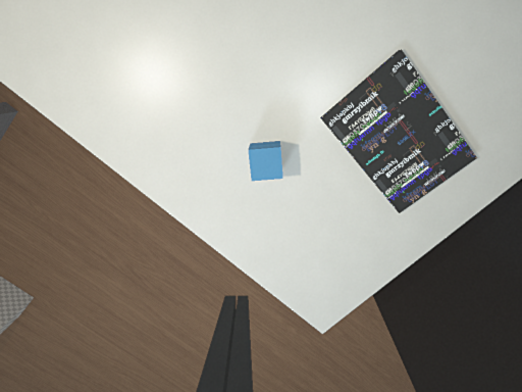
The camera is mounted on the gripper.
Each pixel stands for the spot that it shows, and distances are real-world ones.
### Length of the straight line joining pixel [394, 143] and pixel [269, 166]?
182 millimeters

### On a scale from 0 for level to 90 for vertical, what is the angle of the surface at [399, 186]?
0°

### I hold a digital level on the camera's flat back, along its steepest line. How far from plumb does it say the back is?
69°

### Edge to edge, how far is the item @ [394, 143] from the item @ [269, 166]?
65 millimeters

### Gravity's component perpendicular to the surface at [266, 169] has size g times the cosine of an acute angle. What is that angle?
0°

